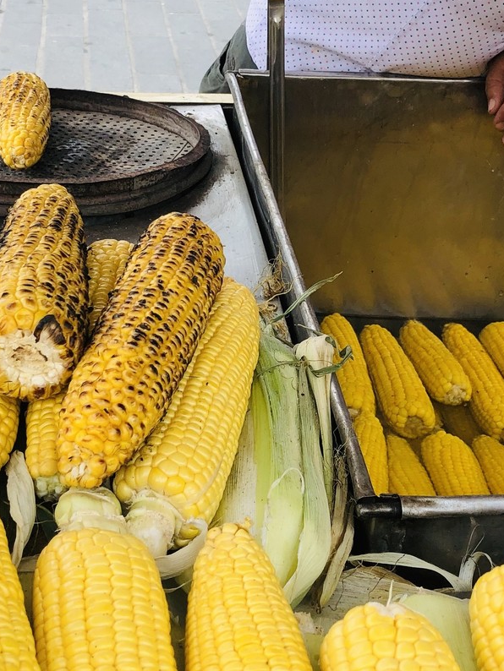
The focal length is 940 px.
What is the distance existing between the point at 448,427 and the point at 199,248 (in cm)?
138

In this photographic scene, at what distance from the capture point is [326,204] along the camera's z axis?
321cm

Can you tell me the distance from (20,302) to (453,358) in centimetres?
184

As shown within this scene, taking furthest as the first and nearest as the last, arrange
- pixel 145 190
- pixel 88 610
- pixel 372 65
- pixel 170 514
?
pixel 372 65 → pixel 145 190 → pixel 170 514 → pixel 88 610

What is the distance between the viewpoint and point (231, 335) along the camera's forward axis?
180 cm

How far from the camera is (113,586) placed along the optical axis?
1.29 metres

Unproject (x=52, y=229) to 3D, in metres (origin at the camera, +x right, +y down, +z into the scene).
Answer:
(-0.38, -0.20, 1.75)

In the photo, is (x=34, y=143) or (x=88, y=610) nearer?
(x=88, y=610)

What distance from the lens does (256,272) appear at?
90.8 inches

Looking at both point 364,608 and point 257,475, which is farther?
point 257,475

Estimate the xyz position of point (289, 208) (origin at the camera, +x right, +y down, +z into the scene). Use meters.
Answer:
(0.13, -0.43, 3.17)

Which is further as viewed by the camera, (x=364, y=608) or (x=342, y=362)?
(x=342, y=362)

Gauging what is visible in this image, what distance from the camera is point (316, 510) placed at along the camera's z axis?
159cm

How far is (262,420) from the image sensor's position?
68.8 inches

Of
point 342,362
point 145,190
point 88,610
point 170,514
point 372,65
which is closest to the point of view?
point 88,610

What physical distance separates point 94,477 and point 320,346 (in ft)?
1.77

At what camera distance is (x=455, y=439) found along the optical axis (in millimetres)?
2716

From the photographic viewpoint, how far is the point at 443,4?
2.82 meters

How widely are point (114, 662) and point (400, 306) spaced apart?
2.33 metres

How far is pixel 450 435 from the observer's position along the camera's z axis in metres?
2.76

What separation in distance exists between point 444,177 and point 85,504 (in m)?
2.16

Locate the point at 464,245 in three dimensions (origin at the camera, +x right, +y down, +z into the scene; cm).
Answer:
(75, -32, 336)

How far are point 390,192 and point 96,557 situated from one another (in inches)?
86.0
